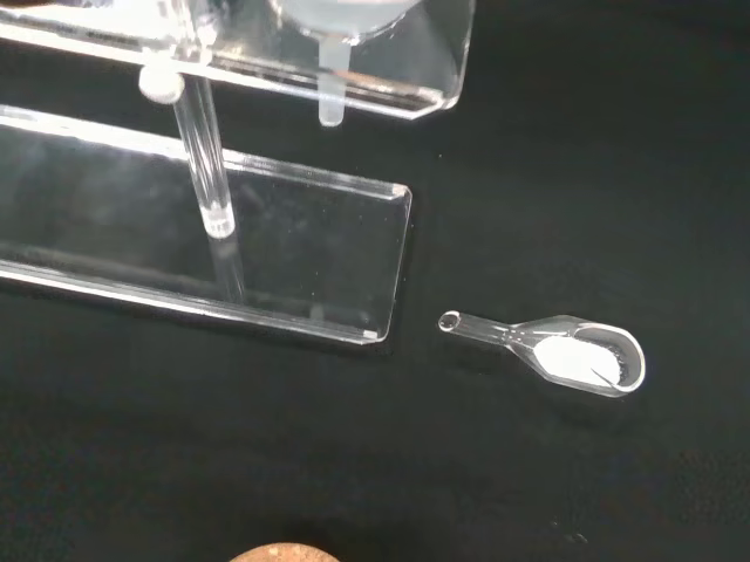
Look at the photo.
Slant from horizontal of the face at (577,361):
8°
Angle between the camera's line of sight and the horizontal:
65°
